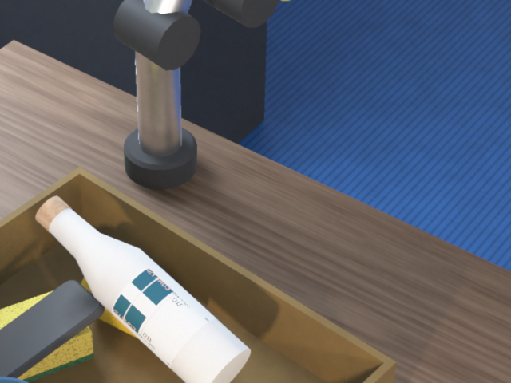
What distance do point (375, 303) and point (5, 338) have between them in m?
0.368

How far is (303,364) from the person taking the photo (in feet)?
4.672

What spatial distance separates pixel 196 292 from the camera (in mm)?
1486

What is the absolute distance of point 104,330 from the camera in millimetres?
1456

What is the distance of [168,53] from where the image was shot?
1.499 metres

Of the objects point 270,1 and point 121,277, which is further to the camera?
point 270,1

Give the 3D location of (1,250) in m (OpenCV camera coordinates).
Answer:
(-0.249, 0.058, 1.475)

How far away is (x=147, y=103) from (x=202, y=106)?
126.2 cm

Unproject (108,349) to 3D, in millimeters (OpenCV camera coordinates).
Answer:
(-141, 151, 1438)

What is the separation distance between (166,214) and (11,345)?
11.03 inches

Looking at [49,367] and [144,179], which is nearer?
[49,367]

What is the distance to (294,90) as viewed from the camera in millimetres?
3142

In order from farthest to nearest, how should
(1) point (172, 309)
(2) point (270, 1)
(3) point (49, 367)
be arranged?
(2) point (270, 1) > (3) point (49, 367) > (1) point (172, 309)

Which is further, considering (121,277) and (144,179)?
(144,179)

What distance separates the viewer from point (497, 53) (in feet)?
10.670

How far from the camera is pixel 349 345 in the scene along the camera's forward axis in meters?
1.358

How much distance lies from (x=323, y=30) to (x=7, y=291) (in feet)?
6.261

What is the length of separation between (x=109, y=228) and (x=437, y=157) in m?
1.544

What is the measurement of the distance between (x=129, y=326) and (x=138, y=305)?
26 mm

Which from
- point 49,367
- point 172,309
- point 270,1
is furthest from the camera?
point 270,1

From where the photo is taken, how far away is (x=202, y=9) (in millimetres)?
2675

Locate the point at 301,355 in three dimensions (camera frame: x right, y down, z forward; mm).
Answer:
(43, 155, 1418)

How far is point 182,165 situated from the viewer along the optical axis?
1.600 meters
